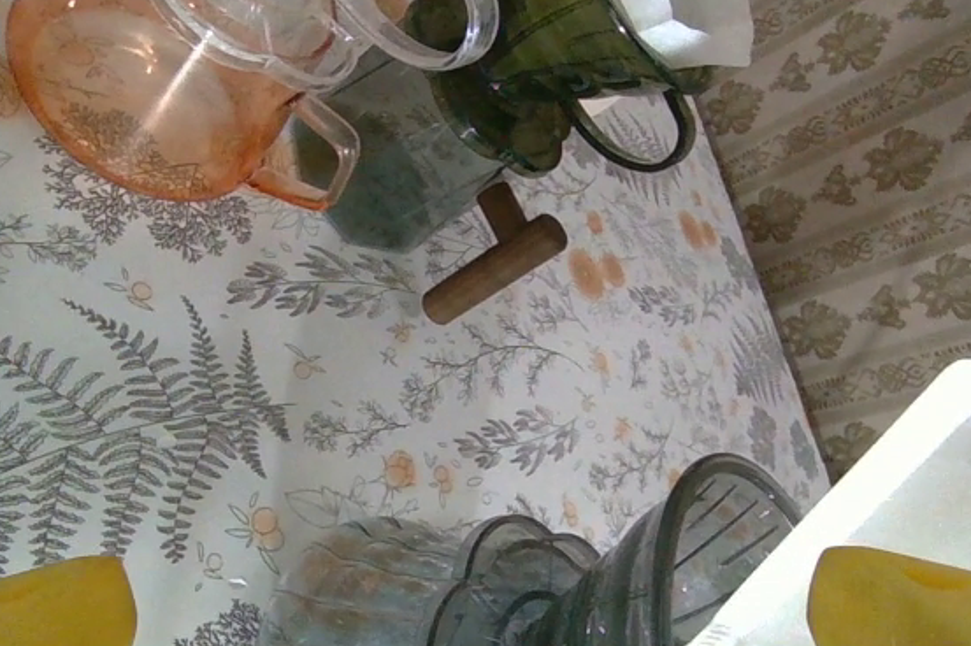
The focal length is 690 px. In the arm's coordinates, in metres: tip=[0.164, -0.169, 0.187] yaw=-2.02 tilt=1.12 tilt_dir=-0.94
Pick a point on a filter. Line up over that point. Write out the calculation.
Filter: pixel (873, 490)
Where the gripper would land: (68, 638)
Gap right in the picture: about 0.085 m
Gap up in the picture: about 0.021 m
Picture right, in the arm's axes = (cos(yaw), sin(yaw)) = (cos(-2.02), sin(-2.02)) = (-0.434, -0.901)
Picture up, in the arm's axes = (-sin(yaw), cos(yaw)) = (0.901, -0.434)
Move = gap right * picture right + gap up * picture up = 0.085 * (-0.434, -0.901) + 0.021 * (0.901, -0.434) = (-0.018, -0.086) m
New position = tip + move = (0.164, -0.169) + (-0.018, -0.086) = (0.146, -0.255) m
Distance to move = sqrt((-0.018)^2 + (-0.086)^2) = 0.088 m
Lined up before the move (within 0.02 m)? 0.088 >= 0.02, so no
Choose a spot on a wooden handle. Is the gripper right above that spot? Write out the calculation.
Wooden handle: pixel (496, 267)
Where the gripper would land: (68, 638)
Gap right in the picture: about 0.126 m
Gap up in the picture: about 0.156 m
Picture right, in the arm's axes = (cos(yaw), sin(yaw)) = (cos(-2.02), sin(-2.02)) = (-0.434, -0.901)
Picture up, in the arm's axes = (-sin(yaw), cos(yaw)) = (0.901, -0.434)
Move = gap right * picture right + gap up * picture up = 0.126 * (-0.434, -0.901) + 0.156 * (0.901, -0.434) = (0.086, -0.181) m
New position = tip + move = (0.164, -0.169) + (0.086, -0.181) = (0.250, -0.350) m
Distance to move = sqrt(0.086^2 + (-0.181)^2) = 0.200 m
Lined up (within 0.02 m)? 0.200 >= 0.02, so no
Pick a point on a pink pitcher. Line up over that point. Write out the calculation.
Pink pitcher: pixel (153, 86)
Where the gripper would land: (68, 638)
Gap right in the picture: about -0.018 m (as if seen from straight overhead; perspective puts the point's pixel right of the landing spot)
Gap up in the picture: about 0.213 m
Picture right, in the arm's axes = (cos(yaw), sin(yaw)) = (cos(-2.02), sin(-2.02)) = (-0.434, -0.901)
Picture up, in the arm's axes = (-sin(yaw), cos(yaw)) = (0.901, -0.434)
Move = gap right * picture right + gap up * picture up = -0.018 * (-0.434, -0.901) + 0.213 * (0.901, -0.434) = (0.200, -0.076) m
New position = tip + move = (0.164, -0.169) + (0.200, -0.076) = (0.364, -0.245) m
Distance to move = sqrt(0.200^2 + (-0.076)^2) = 0.214 m
Lined up before the move (within 0.02 m)? 0.214 >= 0.02, so no
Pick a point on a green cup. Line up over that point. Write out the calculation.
Green cup: pixel (539, 34)
Where the gripper would land: (68, 638)
Gap right in the picture: about 0.070 m
Gap up in the picture: about 0.196 m
Picture right, in the arm's axes = (cos(yaw), sin(yaw)) = (cos(-2.02), sin(-2.02)) = (-0.434, -0.901)
Picture up, in the arm's axes = (-sin(yaw), cos(yaw)) = (0.901, -0.434)
Move = gap right * picture right + gap up * picture up = 0.070 * (-0.434, -0.901) + 0.196 * (0.901, -0.434) = (0.146, -0.148) m
New position = tip + move = (0.164, -0.169) + (0.146, -0.148) = (0.310, -0.317) m
Distance to move = sqrt(0.146^2 + (-0.148)^2) = 0.208 m
Lined up before the move (within 0.02 m)? 0.208 >= 0.02, so no
